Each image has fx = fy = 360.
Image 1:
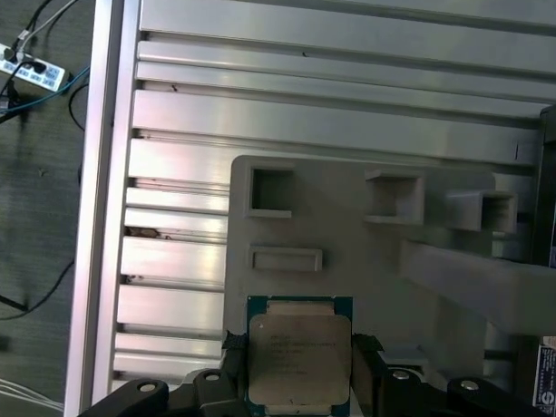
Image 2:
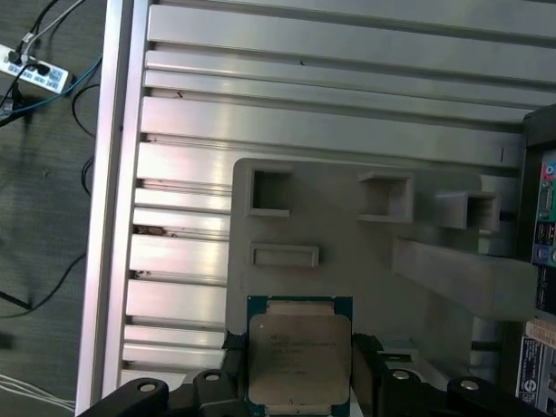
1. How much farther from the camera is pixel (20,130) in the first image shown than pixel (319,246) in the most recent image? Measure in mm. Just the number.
764
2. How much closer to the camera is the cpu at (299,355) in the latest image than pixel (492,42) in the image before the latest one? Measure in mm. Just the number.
150
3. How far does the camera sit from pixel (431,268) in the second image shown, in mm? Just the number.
237
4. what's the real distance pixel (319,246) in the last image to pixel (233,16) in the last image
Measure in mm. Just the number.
211
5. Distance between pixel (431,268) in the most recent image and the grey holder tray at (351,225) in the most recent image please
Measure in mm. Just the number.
84
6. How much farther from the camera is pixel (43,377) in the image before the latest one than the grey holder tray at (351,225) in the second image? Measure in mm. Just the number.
795
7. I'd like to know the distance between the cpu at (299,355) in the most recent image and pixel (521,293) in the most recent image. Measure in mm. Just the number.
113
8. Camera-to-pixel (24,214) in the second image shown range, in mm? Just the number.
1097
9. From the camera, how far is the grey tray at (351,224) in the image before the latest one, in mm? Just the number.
288
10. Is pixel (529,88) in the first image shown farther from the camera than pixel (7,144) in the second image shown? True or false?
false
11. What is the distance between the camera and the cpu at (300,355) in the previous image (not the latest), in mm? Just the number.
147
